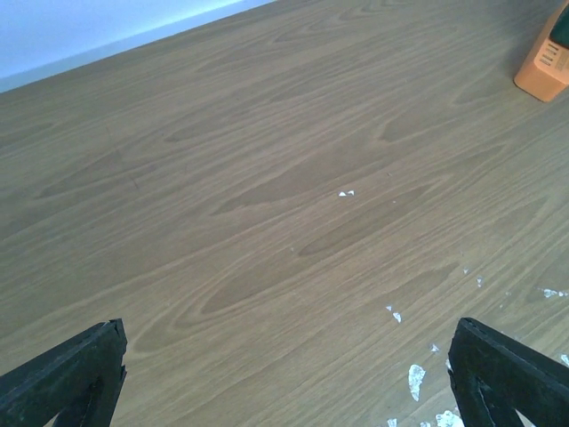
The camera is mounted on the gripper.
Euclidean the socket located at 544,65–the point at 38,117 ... 0.546 m.
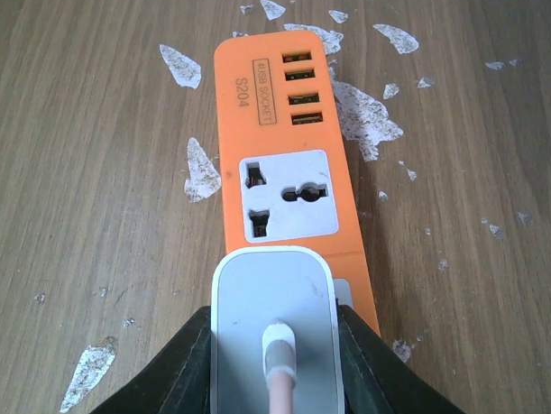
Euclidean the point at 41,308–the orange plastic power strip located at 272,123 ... 0.127 m.
